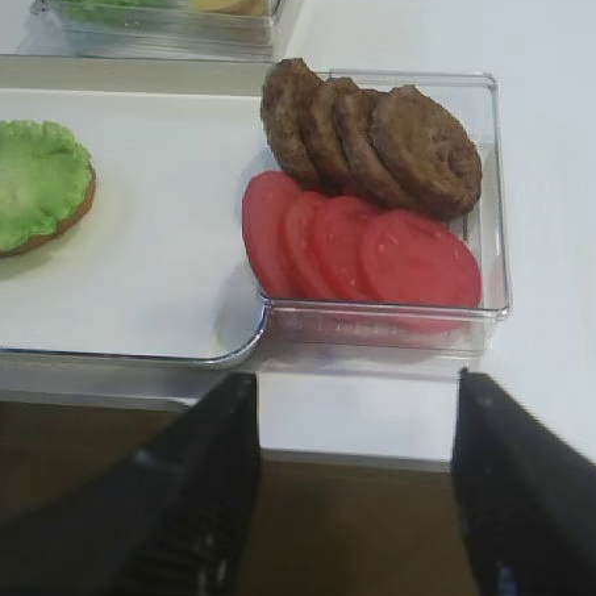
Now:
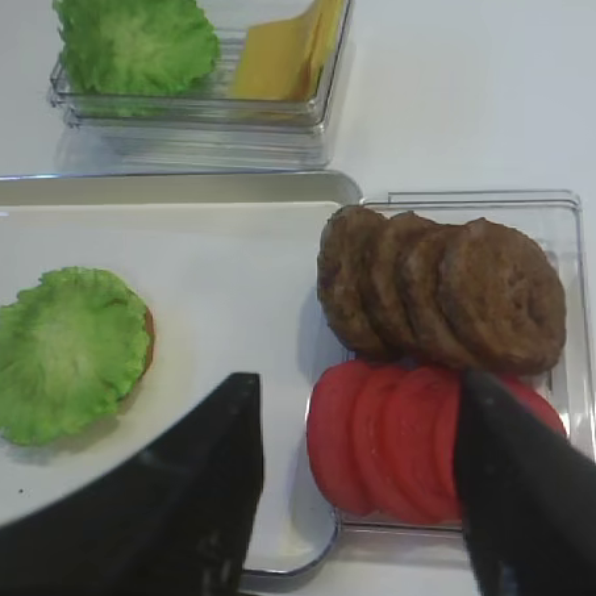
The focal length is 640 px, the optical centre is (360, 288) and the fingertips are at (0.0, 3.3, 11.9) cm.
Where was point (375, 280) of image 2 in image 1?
[314, 113]
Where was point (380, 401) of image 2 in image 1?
[312, 213]
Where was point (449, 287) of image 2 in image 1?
[380, 123]
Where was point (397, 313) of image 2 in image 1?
[332, 143]
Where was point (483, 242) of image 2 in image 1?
[411, 101]
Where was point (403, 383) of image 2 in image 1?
[334, 203]
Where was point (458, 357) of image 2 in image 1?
[385, 182]
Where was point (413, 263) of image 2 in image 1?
[350, 101]
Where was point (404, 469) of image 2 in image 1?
[331, 263]
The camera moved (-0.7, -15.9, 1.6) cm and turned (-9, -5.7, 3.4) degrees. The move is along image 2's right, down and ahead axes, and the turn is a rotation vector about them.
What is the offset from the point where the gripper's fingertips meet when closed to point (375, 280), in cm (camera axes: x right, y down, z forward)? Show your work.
Same point in image 1: (314, 113)
Lens distortion: small
With the camera's turn undone = (314, 113) rotated by (9, 5.7, -3.4) degrees = (363, 1)
Parallax in y = 1 - 280 = -279 px
Pixels from centre = 1 - 288 = -287 px
Depth = (focal length * move down - pixels from centre * move ahead) / parallax = (640 * (-15.9) - (-287) * 1.6) / (-279) = (-10176 - (-459.2)) / (-279) = -9716.8 / (-279) = 34.8 cm
Right of the camera = (x - centre x) * depth / focal length = (375 - 360) * 34.8 / 640 = 0.8 cm
Down from the camera = (y - centre y) * depth / focal length = (280 - 288) * 34.8 / 640 = -0.4 cm
Offset = (right, down, depth) - fingertips = (0.8, -0.4, 34.8) - (0.0, 3.3, 11.9) = (0.8, -3.7, 22.9) cm
Between the fingers? no
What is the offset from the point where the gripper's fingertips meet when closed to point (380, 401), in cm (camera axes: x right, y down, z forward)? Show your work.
Same point in image 1: (312, 213)
Lens distortion: small
With the camera's turn undone = (312, 213) rotated by (9, 5.7, -3.4) degrees = (368, 110)
Parallax in y = 110 - 401 = -291 px
Pixels from centre = 110 - 288 = -178 px
Depth = (focal length * move down - pixels from centre * move ahead) / parallax = (640 * (-15.9) - (-178) * 1.6) / (-291) = (-10176 - (-284.8)) / (-291) = -9891.2 / (-291) = 34.0 cm
Right of the camera = (x - centre x) * depth / focal length = (380 - 360) * 34.0 / 640 = 1.1 cm
Down from the camera = (y - centre y) * depth / focal length = (401 - 288) * 34.0 / 640 = 6.0 cm
Offset = (right, down, depth) - fingertips = (1.1, 6.0, 34.0) - (0.0, 3.3, 11.9) = (1.1, 2.7, 22.1) cm
Between the fingers? no
